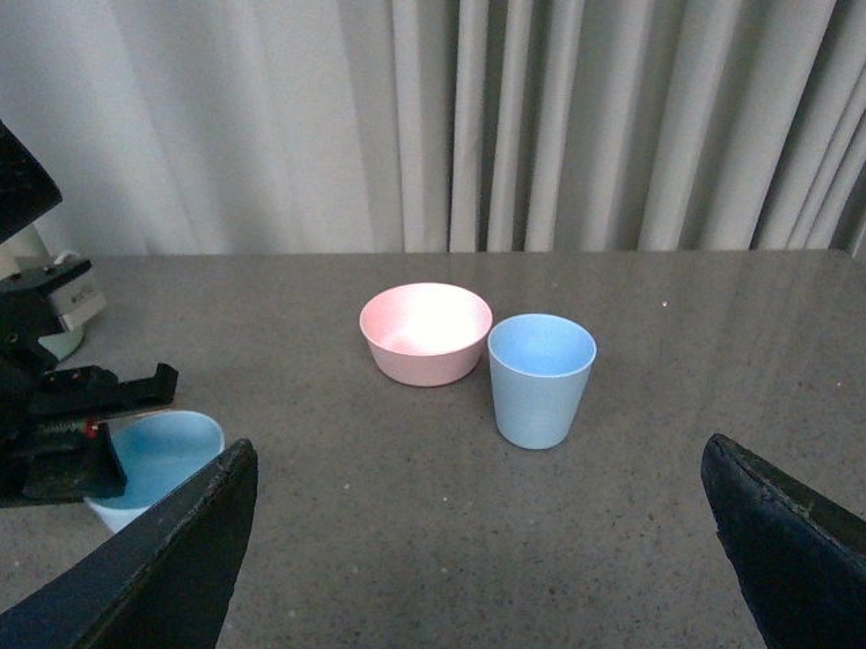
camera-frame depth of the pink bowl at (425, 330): 54.1cm
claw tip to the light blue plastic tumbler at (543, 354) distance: 33.7cm
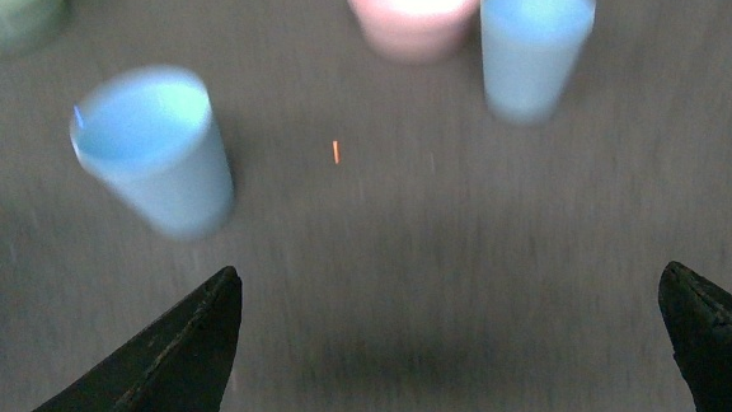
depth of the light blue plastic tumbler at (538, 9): 37.8cm
